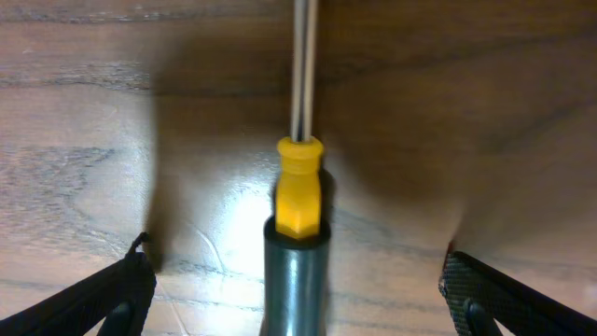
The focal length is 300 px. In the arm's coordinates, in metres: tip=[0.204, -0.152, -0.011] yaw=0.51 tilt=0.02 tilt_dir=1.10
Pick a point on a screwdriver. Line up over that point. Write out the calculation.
Screwdriver: pixel (297, 234)
Going straight down, the gripper lands at: (295, 277)
Offset right in the picture ≈ 0.000 m
Offset up in the picture ≈ 0.024 m
Picture right, in the arm's axes = (cos(yaw), sin(yaw)) = (cos(0.51), sin(0.51)) = (0.873, 0.488)
Picture up, in the arm's axes = (-sin(yaw), cos(yaw)) = (-0.488, 0.873)
Move = offset right × picture right + offset up × picture up = 0.000 × (0.873, 0.488) + 0.024 × (-0.488, 0.873) = (-0.012, 0.021) m
Target = tip + move = (0.204, -0.152) + (-0.012, 0.021) = (0.192, -0.131) m
Length of the move = √((-0.012)² + 0.021²) = 0.024 m
Lined up before moving (within 0.02 m)? 0.024 ≥ 0.02, so no
